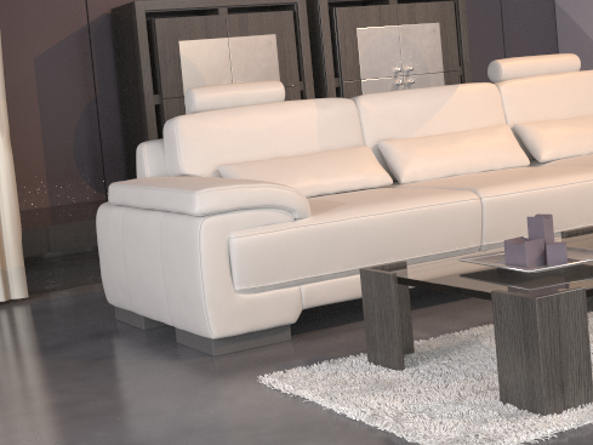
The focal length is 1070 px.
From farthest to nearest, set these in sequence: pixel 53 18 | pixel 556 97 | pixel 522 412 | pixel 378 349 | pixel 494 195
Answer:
1. pixel 53 18
2. pixel 556 97
3. pixel 494 195
4. pixel 378 349
5. pixel 522 412

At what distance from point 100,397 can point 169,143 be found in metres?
1.28

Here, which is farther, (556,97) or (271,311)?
(556,97)

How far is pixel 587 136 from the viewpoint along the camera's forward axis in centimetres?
474

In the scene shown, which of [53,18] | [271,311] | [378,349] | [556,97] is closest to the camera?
[378,349]

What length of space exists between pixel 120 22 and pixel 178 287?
2.83 meters

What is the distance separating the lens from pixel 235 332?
337 centimetres

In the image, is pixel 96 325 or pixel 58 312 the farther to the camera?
pixel 58 312

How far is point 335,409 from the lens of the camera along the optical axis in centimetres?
268

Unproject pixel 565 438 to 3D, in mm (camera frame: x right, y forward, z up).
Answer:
(572, 2386, -460)

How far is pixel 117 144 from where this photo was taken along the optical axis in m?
6.08

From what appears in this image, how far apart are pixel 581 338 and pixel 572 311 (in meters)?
0.07

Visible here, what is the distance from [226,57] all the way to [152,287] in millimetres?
2575

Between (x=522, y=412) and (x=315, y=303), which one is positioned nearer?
(x=522, y=412)

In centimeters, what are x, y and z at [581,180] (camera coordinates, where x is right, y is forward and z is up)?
(104, 404, 16)

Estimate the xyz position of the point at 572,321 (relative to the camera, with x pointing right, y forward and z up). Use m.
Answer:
(0.63, 2.53, -0.22)

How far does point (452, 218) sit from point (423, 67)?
3.05 metres

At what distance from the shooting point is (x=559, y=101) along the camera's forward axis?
487 centimetres

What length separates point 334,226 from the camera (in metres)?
3.50

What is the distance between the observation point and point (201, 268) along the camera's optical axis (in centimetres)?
330

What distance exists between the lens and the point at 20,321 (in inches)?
166

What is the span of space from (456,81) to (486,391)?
429cm

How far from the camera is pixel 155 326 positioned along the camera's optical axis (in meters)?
3.88
